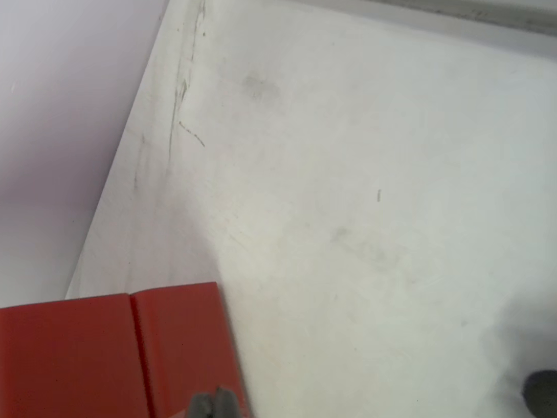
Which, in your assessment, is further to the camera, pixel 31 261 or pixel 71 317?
pixel 31 261

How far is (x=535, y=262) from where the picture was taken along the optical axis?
165 mm

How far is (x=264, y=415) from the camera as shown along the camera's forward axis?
0.721 ft

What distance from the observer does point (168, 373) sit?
0.173 m

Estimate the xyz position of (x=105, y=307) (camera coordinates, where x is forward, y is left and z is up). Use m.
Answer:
(0.158, 0.087, -0.046)

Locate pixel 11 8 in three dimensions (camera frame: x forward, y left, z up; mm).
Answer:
(234, 207, 146)

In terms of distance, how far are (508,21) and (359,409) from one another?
0.188 m

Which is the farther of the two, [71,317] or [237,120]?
[237,120]

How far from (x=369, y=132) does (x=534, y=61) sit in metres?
0.069

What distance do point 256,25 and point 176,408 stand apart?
0.234 metres

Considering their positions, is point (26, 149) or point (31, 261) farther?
point (31, 261)

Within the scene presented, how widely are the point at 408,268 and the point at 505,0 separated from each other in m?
0.122

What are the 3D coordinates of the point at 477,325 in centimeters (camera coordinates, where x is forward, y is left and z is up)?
(17.2, -8.5, -4.8)

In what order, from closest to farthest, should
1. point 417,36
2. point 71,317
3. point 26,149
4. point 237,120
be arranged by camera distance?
1. point 71,317
2. point 417,36
3. point 237,120
4. point 26,149

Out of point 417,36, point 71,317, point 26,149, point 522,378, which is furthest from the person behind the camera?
point 26,149

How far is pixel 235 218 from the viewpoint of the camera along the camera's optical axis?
0.798 feet

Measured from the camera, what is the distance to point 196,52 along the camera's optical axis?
10.89 inches

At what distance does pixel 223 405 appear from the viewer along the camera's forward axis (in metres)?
0.084

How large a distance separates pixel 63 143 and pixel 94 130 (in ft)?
0.109

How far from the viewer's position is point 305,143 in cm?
22.2

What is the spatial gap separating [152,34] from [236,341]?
0.284 meters

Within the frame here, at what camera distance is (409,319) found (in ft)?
0.608

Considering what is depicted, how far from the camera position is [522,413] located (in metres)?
0.162
